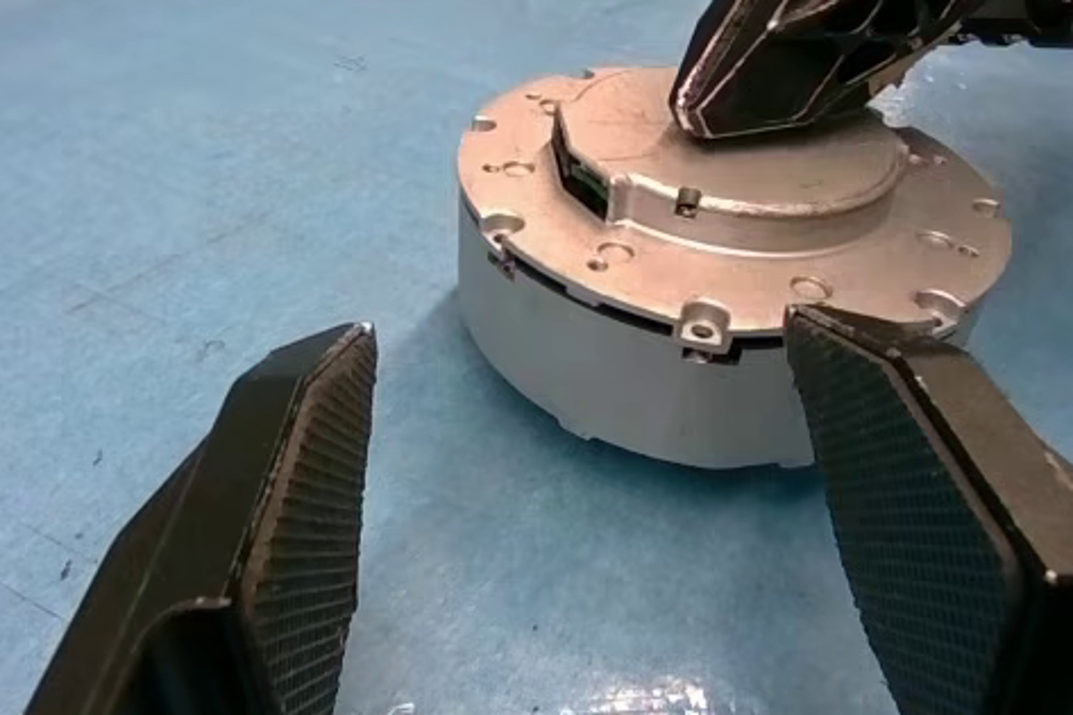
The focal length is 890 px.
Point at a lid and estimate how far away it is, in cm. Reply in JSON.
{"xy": [792, 184], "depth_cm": 13.5}
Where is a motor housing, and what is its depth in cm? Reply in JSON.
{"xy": [679, 368], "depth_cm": 12.6}
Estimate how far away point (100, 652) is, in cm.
6.1
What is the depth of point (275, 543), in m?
0.070
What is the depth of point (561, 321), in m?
0.132
